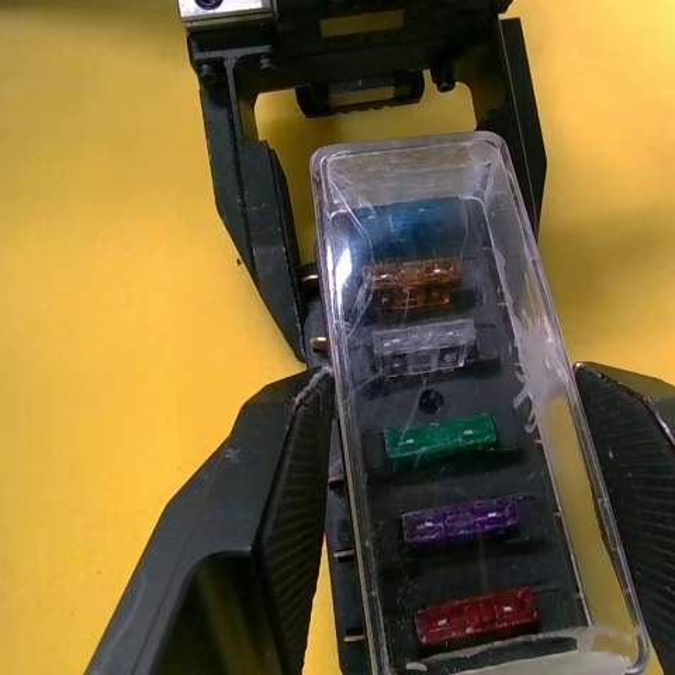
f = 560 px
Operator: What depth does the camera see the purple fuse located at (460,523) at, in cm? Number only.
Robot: 9
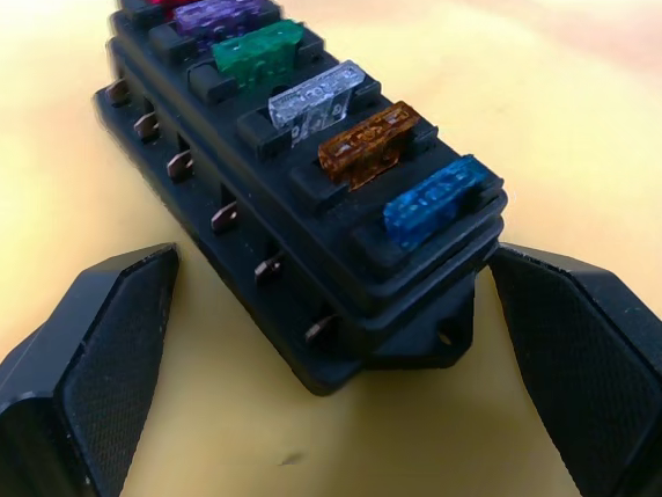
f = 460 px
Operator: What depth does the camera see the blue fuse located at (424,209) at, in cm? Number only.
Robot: 7
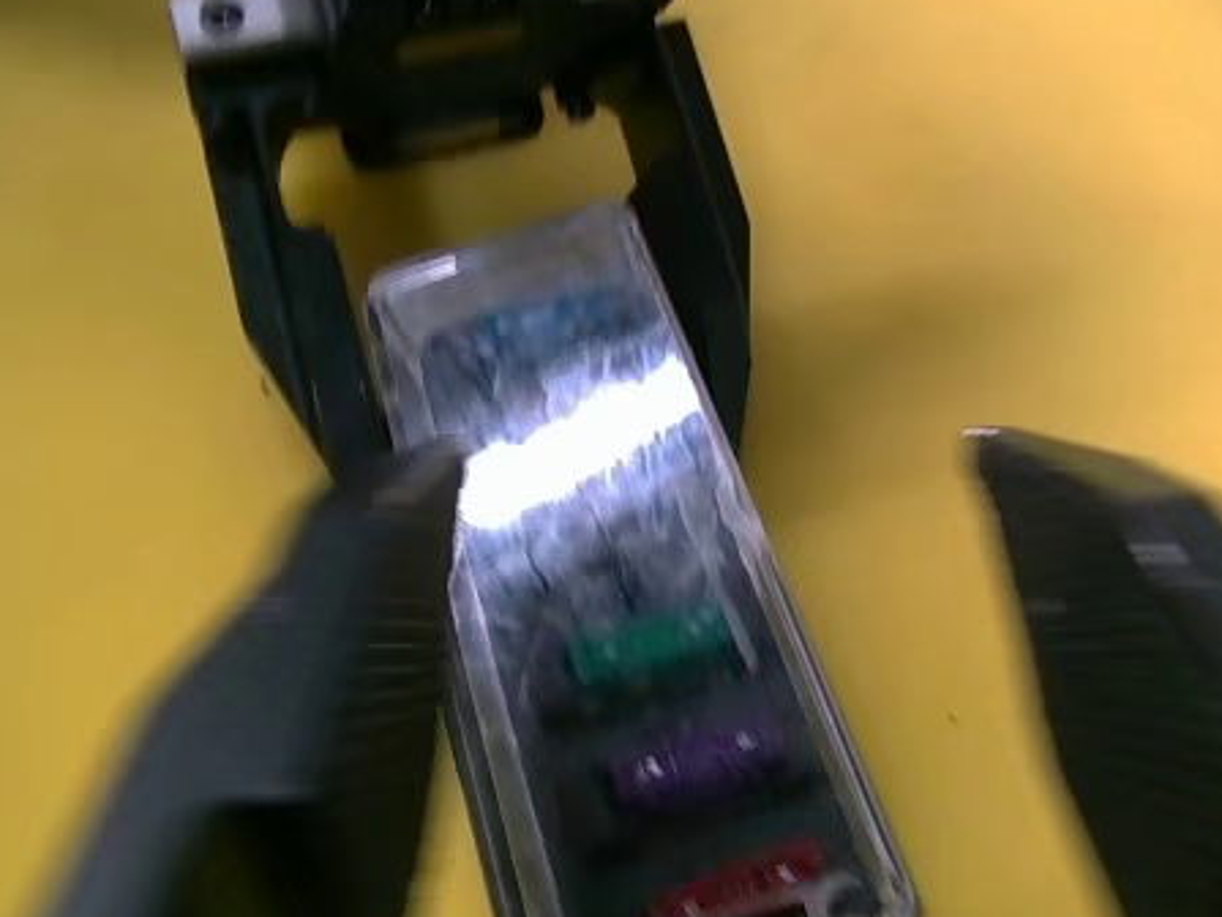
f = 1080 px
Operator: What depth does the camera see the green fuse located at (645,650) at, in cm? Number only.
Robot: 12
